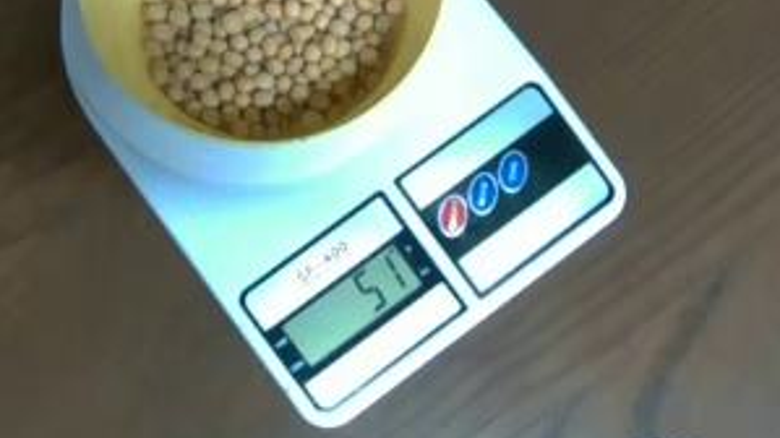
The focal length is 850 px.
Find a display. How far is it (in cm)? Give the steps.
Pixel: (384, 282)
Opposite edges: (298, 345), (406, 264)
Size in the image = √((406 − 298)² + (345 − 264)²) = 135 px
Physical size ≈ 5.0 cm
Distance = focal length × physical size ÷ size in the image = 850 × 5.0 ÷ 135 = 31.5 cm
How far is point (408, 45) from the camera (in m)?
0.290
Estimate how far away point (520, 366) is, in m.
0.328
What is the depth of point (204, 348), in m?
0.333
